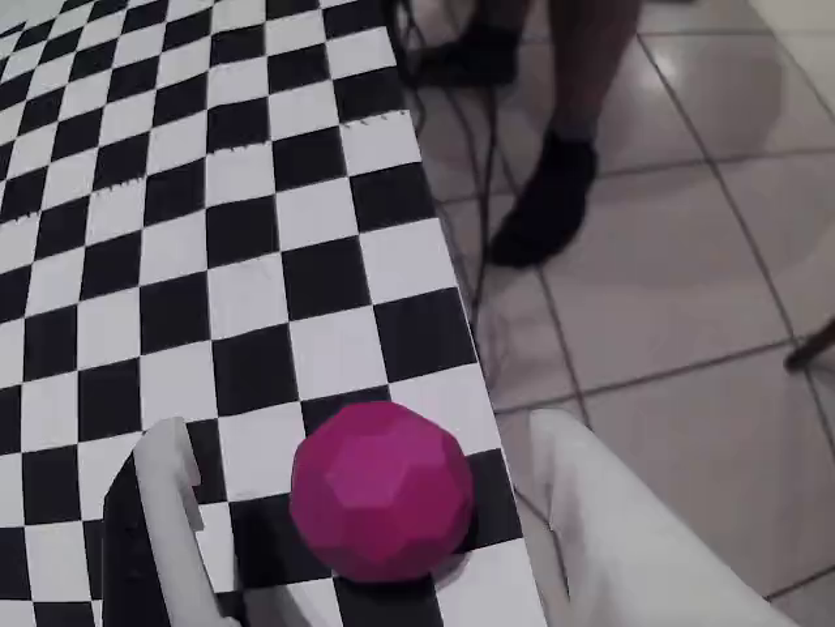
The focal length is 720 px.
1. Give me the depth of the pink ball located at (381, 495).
about 11.3 centimeters
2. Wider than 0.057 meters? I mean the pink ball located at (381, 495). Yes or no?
no
